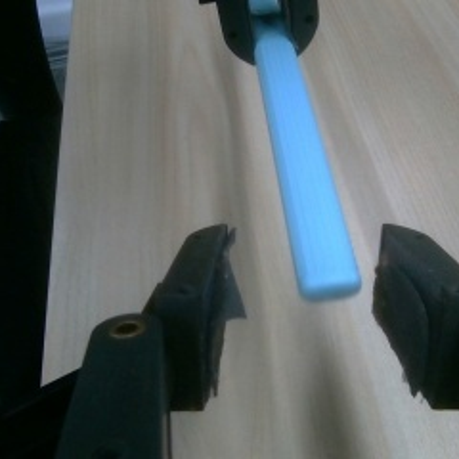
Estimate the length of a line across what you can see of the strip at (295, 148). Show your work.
Actual size ≈ 1.3 cm
Edges: (274, 153), (322, 143)
Size in the image = √((322 - 274)² + (153 - 143)²) = 49 px
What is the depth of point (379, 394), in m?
0.14
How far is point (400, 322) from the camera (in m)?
0.08
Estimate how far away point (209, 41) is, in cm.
22.7
